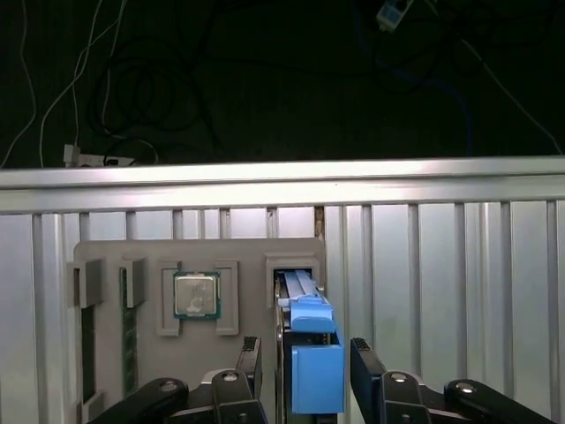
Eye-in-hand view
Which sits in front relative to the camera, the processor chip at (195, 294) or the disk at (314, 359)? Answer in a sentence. Between the processor chip at (195, 294) and the disk at (314, 359), the lens is nearest to the disk.
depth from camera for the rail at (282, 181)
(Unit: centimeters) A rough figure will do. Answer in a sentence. Looking through the camera, the rail at (282, 181) is about 29cm away.
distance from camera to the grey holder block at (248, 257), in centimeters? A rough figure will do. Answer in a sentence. Looking through the camera, the grey holder block at (248, 257) is about 29cm away.
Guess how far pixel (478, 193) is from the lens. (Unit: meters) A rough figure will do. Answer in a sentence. Pixel (478, 193) sits 0.29m from the camera.
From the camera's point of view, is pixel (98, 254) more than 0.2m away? yes
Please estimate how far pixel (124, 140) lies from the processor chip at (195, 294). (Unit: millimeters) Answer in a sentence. Pixel (124, 140) and the processor chip at (195, 294) sit about 1006mm from each other.
